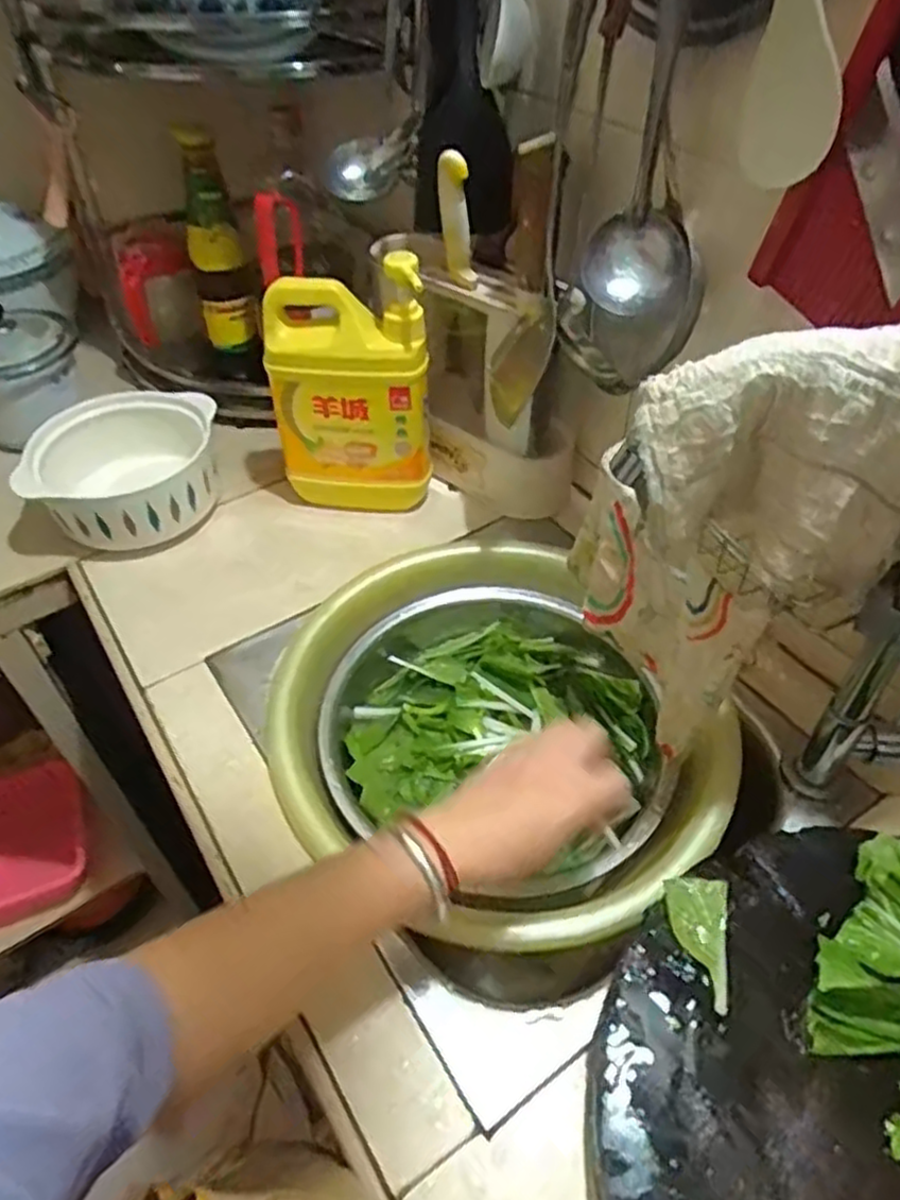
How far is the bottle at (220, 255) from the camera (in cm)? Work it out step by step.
Endpoints: (186, 127), (240, 354)
Physical size ~ 26.2 cm
Size in pixels = sqrt((240 - 186)**2 + (354 - 127)**2) = 233 px
Focal length ~ 760 px
Depth = focal length * physical size / size in pixels = 760 * 26.2 / 233 = 85.5 cm
